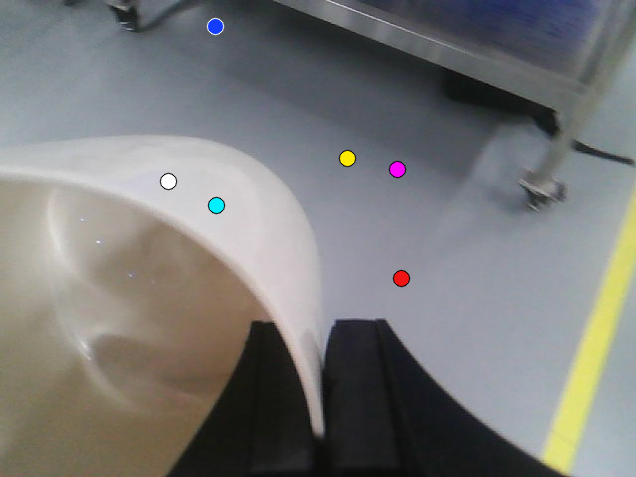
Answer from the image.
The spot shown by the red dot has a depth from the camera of 1.2 m.
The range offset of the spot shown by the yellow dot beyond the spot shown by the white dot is 1.3 m.
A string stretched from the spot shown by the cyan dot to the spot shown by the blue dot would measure 1.9 m.
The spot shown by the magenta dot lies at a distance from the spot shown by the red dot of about 0.4 m.
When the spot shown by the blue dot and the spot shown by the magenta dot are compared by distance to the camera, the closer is the spot shown by the magenta dot.
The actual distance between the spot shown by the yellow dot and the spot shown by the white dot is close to 1.3 m.
